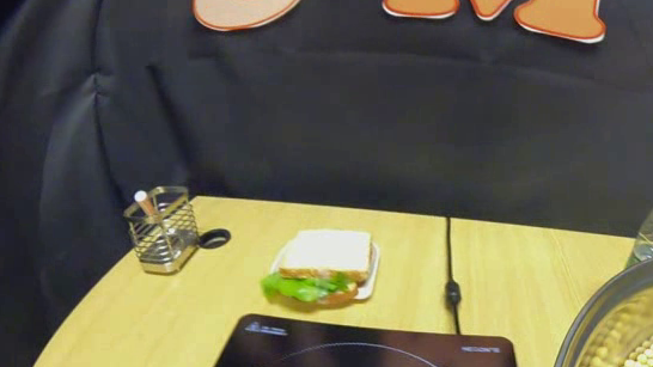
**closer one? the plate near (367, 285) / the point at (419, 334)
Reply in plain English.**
The point at (419, 334) is closest.

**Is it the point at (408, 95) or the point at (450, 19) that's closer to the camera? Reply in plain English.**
Going with the point at (450, 19).

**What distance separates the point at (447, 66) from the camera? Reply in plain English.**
Somewhere near 59.3cm.

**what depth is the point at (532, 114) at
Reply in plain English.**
Close to 57.1cm.

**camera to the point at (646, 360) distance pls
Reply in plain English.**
The depth is 12.9cm.

